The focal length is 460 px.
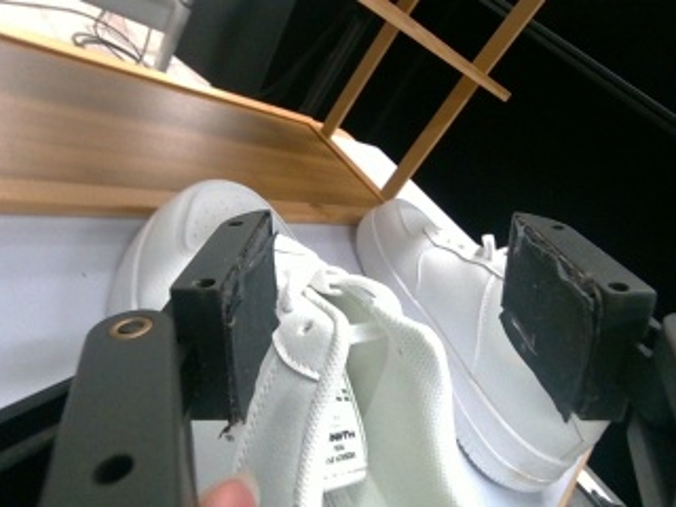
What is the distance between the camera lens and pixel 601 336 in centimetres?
7.9

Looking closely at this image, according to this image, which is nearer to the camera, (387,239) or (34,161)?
(34,161)

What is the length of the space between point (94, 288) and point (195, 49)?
7.199 ft

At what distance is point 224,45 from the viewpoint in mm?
2026

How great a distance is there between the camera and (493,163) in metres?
1.36

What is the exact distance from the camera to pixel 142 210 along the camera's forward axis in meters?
0.31

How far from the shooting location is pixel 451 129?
143.5 centimetres

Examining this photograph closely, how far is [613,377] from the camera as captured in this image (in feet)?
0.27

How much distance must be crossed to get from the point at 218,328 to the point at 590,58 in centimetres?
141.7

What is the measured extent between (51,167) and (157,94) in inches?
7.51

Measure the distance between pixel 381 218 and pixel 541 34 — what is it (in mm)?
1151

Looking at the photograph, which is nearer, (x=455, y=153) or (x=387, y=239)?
(x=387, y=239)

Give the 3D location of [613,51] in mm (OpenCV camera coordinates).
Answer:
(727, -533, 1162)

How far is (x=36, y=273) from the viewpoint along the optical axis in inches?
9.13

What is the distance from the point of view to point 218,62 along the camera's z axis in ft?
6.75

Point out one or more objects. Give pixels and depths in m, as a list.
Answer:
- three-tier wooden rack [127,136]: 0.364 m

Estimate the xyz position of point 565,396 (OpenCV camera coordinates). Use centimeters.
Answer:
(4.6, 2.9, 9.0)

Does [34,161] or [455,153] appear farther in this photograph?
[455,153]
